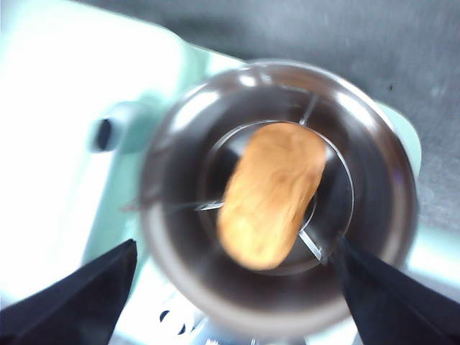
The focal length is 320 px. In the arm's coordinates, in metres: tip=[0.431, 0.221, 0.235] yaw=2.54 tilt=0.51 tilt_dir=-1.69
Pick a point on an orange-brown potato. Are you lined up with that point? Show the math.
Orange-brown potato: at (273, 192)
Where the gripper would land: (267, 230)
Offset right in the image ≈ 0.004 m
Offset up in the image ≈ 0.022 m
Image right, in the arm's axes = (cos(yaw), sin(yaw)) = (cos(2.54), sin(2.54)) = (-0.824, 0.566)
Image up, in the arm's axes = (-sin(yaw), cos(yaw)) = (-0.566, -0.824)
Move = offset right × image right + offset up × image up = 0.004 × (-0.824, 0.566) + 0.022 × (-0.566, -0.824) = (-0.016, -0.016) m
New position = tip + move = (0.431, 0.221) + (-0.016, -0.016) = (0.415, 0.205) m
Length of the move = √((-0.016)² + (-0.016)²) = 0.023 m
Lined up (within 0.02 m)? 0.023 ≥ 0.02, so no
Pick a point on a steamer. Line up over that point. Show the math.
Steamer: at (374, 129)
Where the gripper would land: (267, 230)
Offset right in the image ≈ 0.057 m
Offset up in the image ≈ 0.053 m
Image right, in the arm's axes = (cos(yaw), sin(yaw)) = (cos(2.54), sin(2.54)) = (-0.824, 0.566)
Image up, in the arm's axes = (-sin(yaw), cos(yaw)) = (-0.566, -0.824)
Move = offset right × image right + offset up × image up = 0.057 × (-0.824, 0.566) + 0.053 × (-0.566, -0.824) = (-0.077, -0.011) m
New position = tip + move = (0.431, 0.221) + (-0.077, -0.011) = (0.354, 0.210) m
Length of the move = √((-0.077)² + (-0.011)²) = 0.078 m
Already lined up (within 0.02 m)? 0.078 ≥ 0.02, so no
